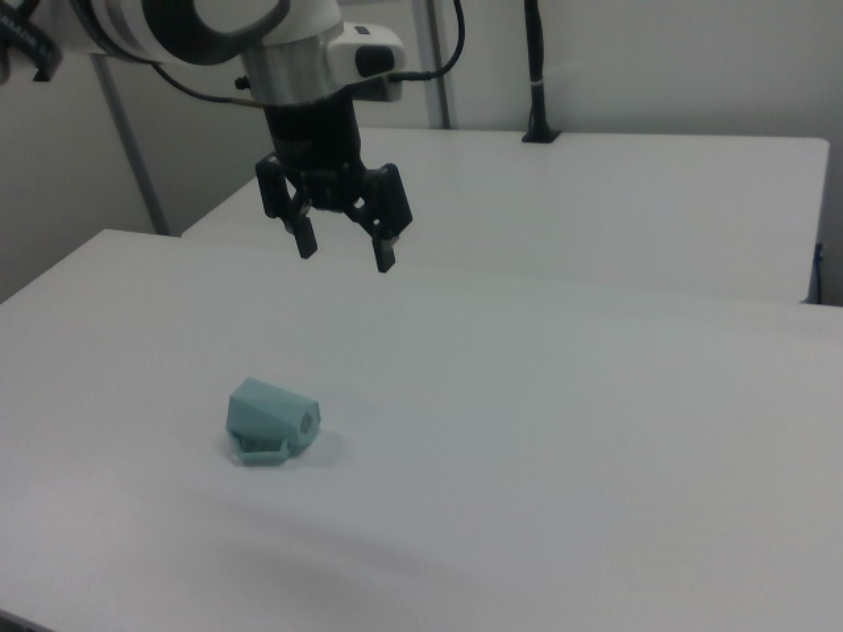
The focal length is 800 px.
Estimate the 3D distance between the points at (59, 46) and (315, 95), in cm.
18.8
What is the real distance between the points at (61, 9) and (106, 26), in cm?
4.6
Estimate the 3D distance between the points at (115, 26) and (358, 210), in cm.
24.1
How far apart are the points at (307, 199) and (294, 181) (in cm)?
2.0
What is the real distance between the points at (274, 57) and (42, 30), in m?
0.163
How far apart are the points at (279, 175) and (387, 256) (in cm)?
12.6
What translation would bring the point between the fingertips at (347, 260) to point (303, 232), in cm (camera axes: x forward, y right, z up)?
0.4, -4.2, 2.7
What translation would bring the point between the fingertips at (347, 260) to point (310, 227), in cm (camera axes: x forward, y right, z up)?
1.1, -3.7, 3.3
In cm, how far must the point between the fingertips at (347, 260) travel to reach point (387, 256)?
5.7
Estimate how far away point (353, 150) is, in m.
0.680
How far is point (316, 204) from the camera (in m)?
0.726
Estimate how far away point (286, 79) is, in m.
0.620
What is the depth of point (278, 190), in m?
0.752
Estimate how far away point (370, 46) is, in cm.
63.3
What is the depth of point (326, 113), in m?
0.648
